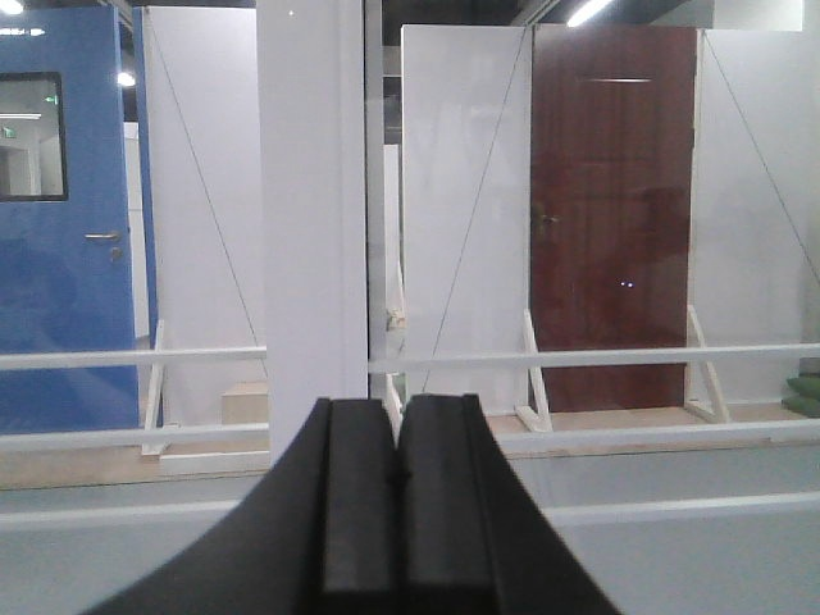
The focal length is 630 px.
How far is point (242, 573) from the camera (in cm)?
7.1
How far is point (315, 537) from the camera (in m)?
0.079
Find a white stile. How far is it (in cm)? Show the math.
Location: (310, 217)
Edges: (264, 230), (365, 228)
Apparent span = √((365 - 264)² + (230 - 228)²) = 101 px
True span ≈ 7.8 cm
Distance = focal length · true span / apparent span = 630 · 7.8 / 101 = 48.7 cm
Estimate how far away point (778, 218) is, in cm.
53.5
